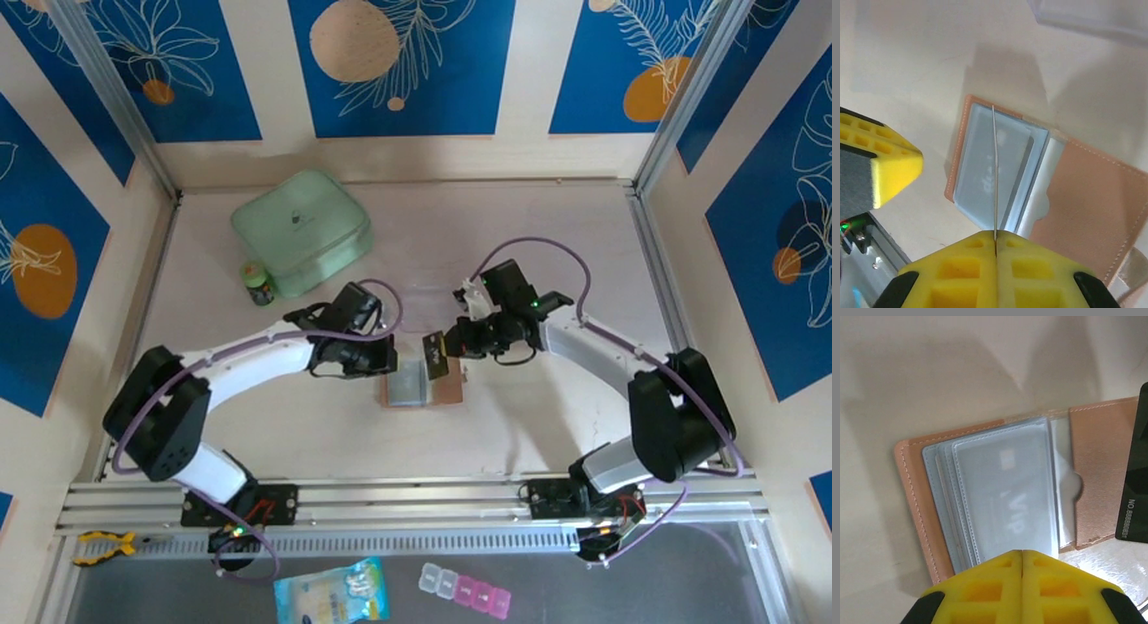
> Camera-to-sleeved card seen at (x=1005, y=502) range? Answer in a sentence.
The camera's distance to the sleeved card seen at (x=1005, y=502) comes out to 13.9 centimeters.
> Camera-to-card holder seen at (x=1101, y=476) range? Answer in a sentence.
The camera's distance to the card holder seen at (x=1101, y=476) comes out to 17.1 centimeters.
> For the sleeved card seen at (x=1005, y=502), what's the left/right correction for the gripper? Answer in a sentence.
Lining my fingers up with the sleeved card seen at (x=1005, y=502) takes a sideways move of 0.9 centimeters left.
